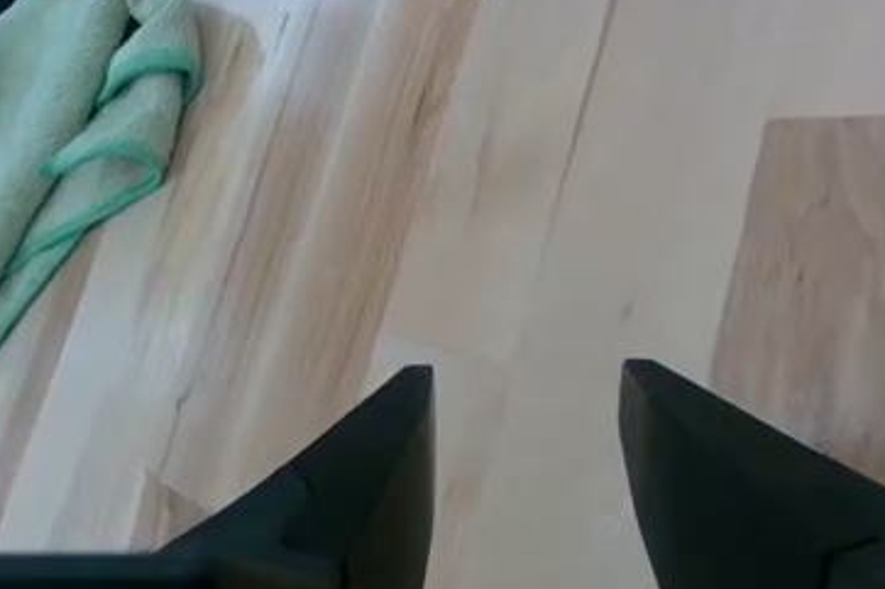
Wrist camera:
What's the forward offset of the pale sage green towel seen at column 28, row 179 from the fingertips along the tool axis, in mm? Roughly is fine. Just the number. 229
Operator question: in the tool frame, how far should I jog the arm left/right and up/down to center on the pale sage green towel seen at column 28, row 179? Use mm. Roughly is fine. left: 190 and down: 27
